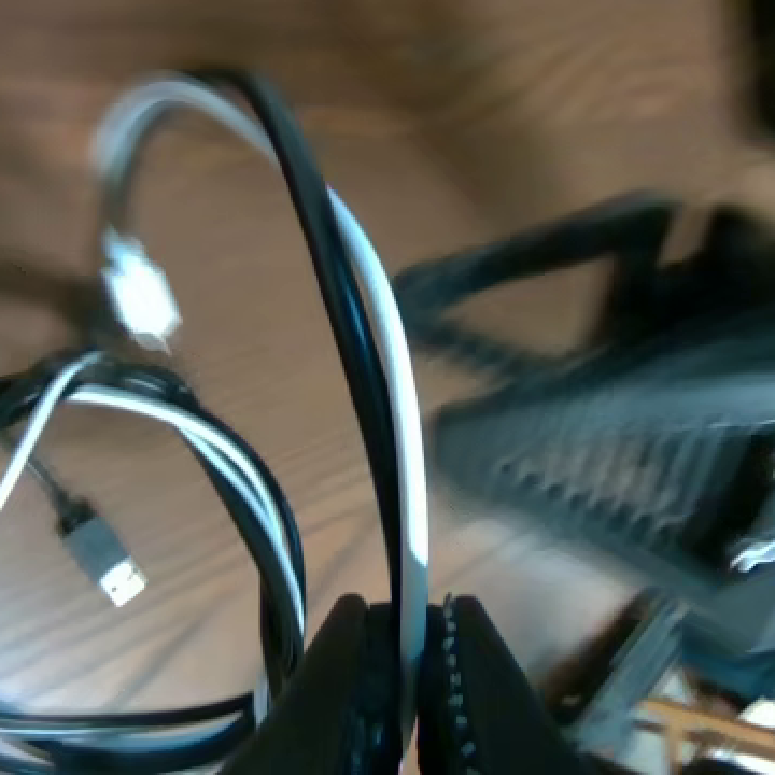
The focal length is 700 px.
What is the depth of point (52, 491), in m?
0.248
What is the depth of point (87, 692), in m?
0.258
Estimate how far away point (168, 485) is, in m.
0.281
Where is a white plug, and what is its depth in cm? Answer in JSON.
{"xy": [136, 280], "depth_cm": 26.8}
